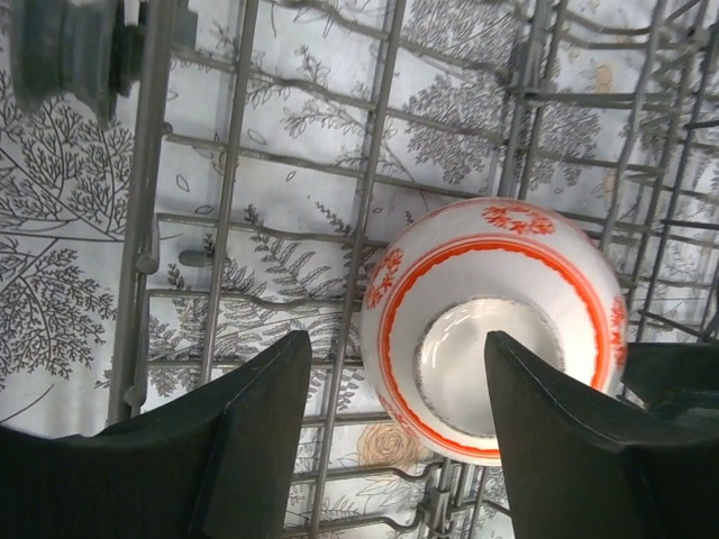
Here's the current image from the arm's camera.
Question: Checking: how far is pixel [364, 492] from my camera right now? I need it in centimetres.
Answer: approx. 25 cm

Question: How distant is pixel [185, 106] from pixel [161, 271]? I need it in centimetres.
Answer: approx. 6 cm

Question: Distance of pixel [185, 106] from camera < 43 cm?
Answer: yes

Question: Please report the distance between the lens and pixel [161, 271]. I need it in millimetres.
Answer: approx. 193 mm

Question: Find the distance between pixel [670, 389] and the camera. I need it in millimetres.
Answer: approx. 210 mm

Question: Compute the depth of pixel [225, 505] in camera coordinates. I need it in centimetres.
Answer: approx. 8 cm

